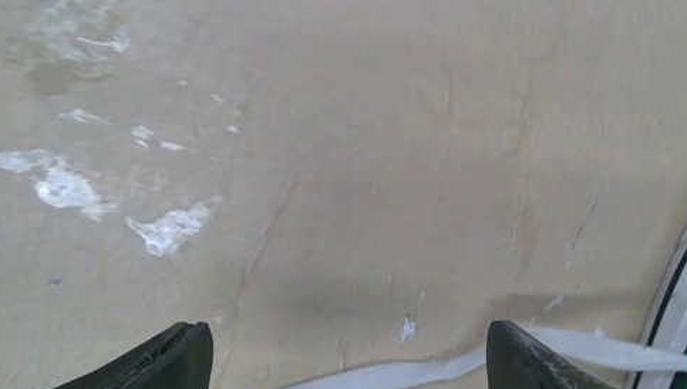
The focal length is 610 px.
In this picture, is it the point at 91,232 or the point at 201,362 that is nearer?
the point at 201,362

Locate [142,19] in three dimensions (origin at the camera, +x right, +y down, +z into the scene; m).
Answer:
(-0.065, -0.057, 0.208)

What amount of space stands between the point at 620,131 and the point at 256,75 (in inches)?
5.15

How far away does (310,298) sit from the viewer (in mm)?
208

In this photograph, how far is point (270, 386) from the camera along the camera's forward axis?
0.677ft

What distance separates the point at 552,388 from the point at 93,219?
0.528 feet

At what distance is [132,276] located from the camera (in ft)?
0.672

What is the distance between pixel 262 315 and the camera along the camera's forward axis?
0.207 metres

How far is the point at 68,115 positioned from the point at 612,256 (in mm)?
193

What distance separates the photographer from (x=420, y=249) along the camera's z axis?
0.694 ft

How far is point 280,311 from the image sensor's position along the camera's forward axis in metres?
0.208

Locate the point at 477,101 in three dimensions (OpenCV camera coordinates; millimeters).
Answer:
(47, -32, 215)

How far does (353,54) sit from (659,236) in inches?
5.09

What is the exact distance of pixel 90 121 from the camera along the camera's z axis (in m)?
0.206

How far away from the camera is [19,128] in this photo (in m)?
0.204

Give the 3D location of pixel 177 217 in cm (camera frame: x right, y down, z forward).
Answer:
(-5.5, 0.8, 20.6)

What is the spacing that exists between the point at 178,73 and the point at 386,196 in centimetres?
8.0

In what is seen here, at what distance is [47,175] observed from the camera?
20.4 cm

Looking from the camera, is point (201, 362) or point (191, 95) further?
point (191, 95)

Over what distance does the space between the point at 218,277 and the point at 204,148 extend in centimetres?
4.3
